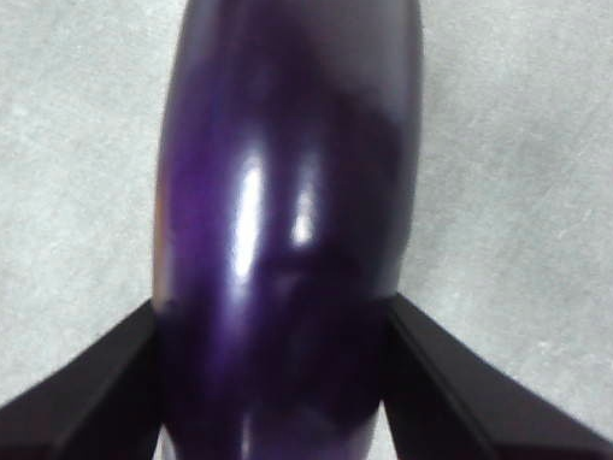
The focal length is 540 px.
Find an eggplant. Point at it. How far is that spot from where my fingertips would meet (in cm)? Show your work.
Where the fingertips would meet: at (276, 299), depth ≈ 12.3 cm
Eggplant: at (287, 183), depth ≈ 7.8 cm
Ahead = object depth - fingertip depth = 7.8 - 12.3 = -4.5 cm
Right of the fingertips ≈ 0.1 cm
Down from the fingertips ≈ -2.8 cm
Distance = sqrt(ahead^2 + right^2 + down^2) = sqrt((-4.5)^2 + 0.1^2 + (-2.8)^2) = 5.3 cm
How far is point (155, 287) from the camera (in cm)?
9.3
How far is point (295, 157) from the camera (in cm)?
7.8
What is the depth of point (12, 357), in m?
0.262
